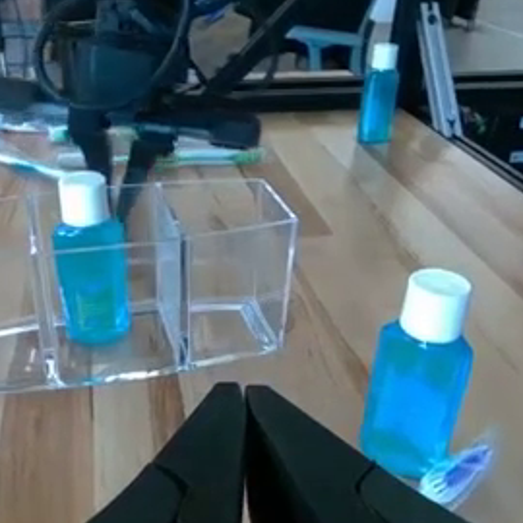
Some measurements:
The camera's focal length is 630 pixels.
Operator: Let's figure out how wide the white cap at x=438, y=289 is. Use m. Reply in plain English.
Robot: The white cap at x=438, y=289 measures 0.024 metres across.
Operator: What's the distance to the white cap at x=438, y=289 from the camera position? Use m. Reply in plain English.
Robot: The white cap at x=438, y=289 lies at roughly 0.241 metres from the camera.
